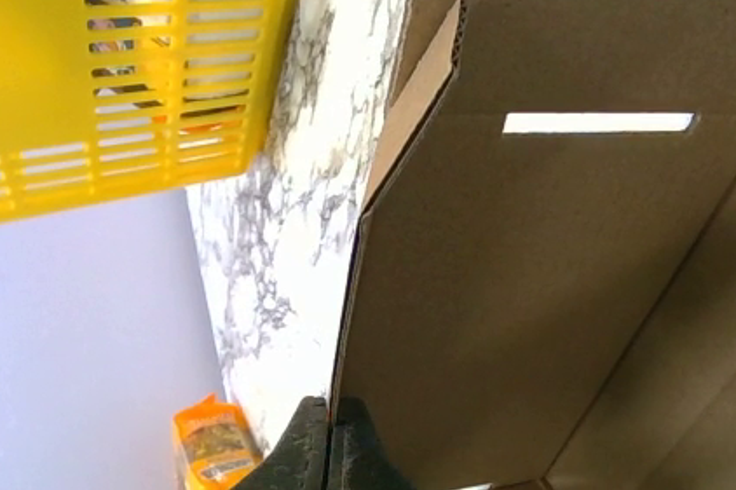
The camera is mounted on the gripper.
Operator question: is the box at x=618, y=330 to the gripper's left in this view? no
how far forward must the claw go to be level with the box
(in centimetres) 3 cm
